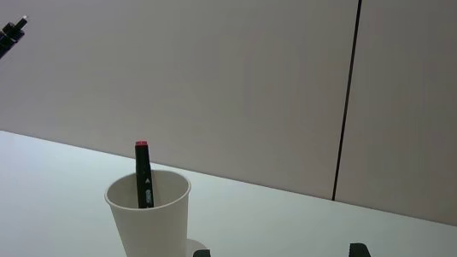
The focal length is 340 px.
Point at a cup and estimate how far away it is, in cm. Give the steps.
Location: (152, 232)
Endpoints: (120, 238), (187, 213)
Span in the image = √((187 - 120)² + (238 - 213)²) = 72 px
Real span ≈ 7.3 cm
Distance = focal length · real span / span in the image = 340 · 7.3 / 72 = 34.5 cm
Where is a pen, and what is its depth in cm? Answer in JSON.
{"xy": [143, 171], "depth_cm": 38.8}
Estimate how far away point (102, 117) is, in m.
0.659
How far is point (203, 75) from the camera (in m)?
0.554
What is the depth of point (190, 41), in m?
0.537
